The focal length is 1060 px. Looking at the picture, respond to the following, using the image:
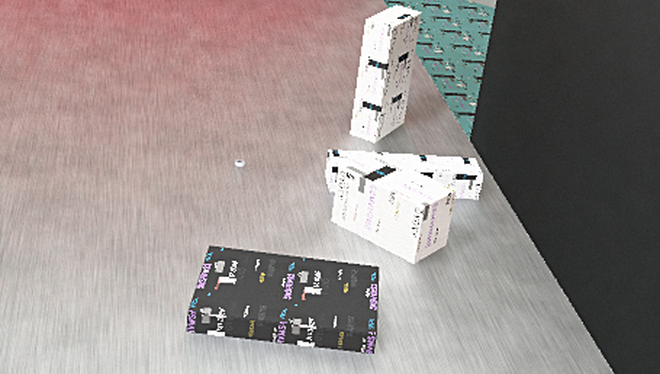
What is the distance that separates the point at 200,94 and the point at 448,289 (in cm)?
55.1

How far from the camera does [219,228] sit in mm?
1206

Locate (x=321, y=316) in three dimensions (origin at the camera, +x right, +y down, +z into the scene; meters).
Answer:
(-0.008, 0.126, 1.034)

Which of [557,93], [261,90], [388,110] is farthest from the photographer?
[557,93]

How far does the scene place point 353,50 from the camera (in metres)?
1.768

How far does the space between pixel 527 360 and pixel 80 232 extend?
0.494 metres

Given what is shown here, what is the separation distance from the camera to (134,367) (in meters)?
0.973

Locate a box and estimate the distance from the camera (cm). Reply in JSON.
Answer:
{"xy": [393, 206], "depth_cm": 117.6}

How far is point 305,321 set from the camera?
40.35 inches

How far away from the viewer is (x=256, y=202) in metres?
1.268

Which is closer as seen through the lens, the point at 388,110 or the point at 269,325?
the point at 269,325

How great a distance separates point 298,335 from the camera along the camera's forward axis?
1023 millimetres

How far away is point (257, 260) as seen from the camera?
1.112 m

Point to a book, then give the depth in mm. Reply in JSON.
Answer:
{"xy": [286, 300], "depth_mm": 1052}

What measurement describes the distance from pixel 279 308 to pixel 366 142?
0.459 metres

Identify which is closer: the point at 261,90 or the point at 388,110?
the point at 388,110

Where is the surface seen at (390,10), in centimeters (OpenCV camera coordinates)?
(8.3, -24.0, 143.5)

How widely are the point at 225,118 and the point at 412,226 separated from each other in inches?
15.99

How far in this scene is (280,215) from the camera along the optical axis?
1.247 meters
